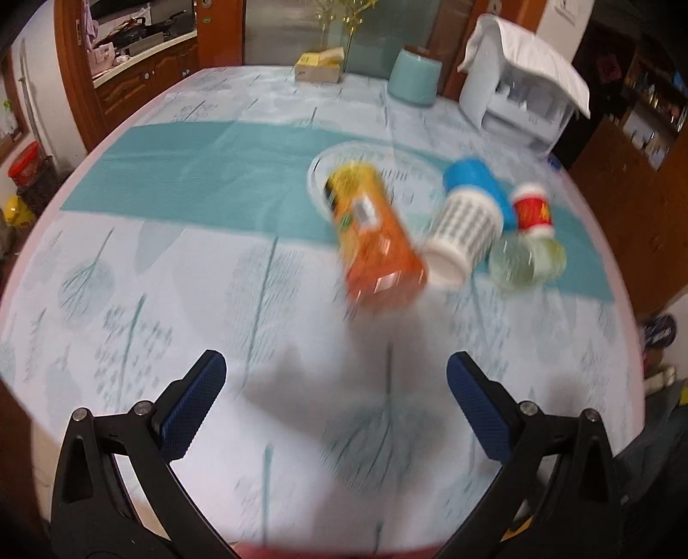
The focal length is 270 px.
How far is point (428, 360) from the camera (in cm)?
21.8
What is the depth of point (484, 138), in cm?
52.3
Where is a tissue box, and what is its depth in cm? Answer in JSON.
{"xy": [318, 69], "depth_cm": 50.0}
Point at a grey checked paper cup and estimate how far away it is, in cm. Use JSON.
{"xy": [462, 234], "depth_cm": 23.0}
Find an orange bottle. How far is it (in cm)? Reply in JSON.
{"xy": [374, 237], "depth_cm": 20.7}
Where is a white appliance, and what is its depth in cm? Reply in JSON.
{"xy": [520, 99], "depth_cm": 42.1}
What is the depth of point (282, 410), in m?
0.18
